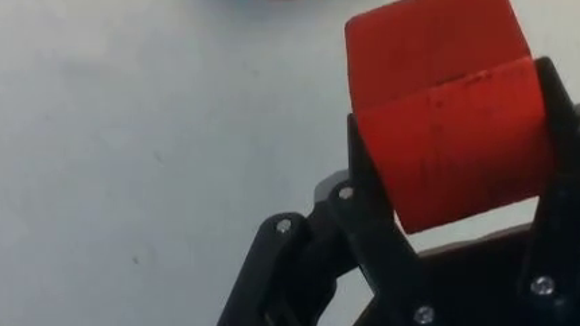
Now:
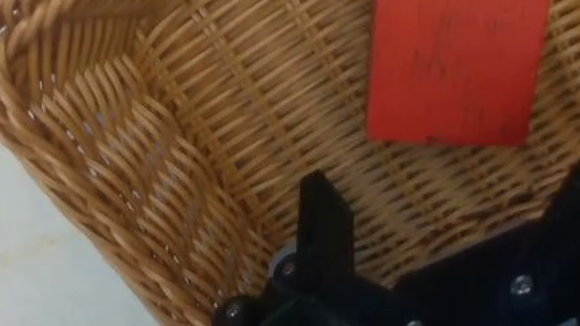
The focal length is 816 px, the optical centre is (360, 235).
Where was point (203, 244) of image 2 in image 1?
out of view
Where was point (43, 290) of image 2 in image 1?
out of view
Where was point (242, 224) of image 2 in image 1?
out of view
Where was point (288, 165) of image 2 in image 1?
out of view
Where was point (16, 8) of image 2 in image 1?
out of view
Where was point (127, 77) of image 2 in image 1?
out of view
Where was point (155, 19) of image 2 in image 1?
out of view
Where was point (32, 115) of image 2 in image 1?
out of view
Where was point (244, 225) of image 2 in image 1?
out of view
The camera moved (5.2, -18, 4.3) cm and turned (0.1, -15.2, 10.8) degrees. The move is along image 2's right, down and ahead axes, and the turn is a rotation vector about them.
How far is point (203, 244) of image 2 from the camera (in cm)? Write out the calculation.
Match in image 1: out of view, so can't triangulate
Depth by eye ≈ 30.0 cm
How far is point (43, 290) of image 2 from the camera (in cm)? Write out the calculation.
Match in image 1: out of view, so can't triangulate
Depth by eye ≈ 35.6 cm
